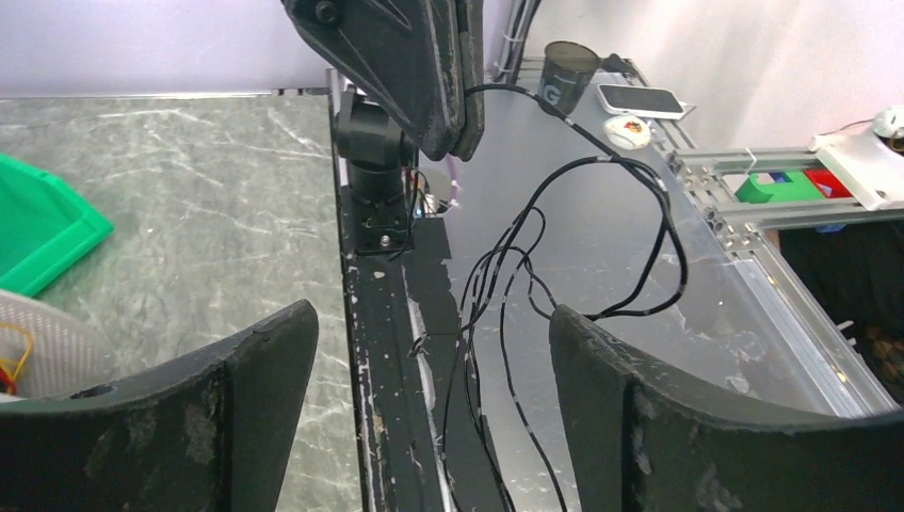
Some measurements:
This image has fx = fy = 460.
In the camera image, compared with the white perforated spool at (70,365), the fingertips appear higher.
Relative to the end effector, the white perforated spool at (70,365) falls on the left.
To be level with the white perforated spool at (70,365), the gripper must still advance 8 centimetres.
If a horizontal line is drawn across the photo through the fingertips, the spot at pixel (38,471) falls below it.
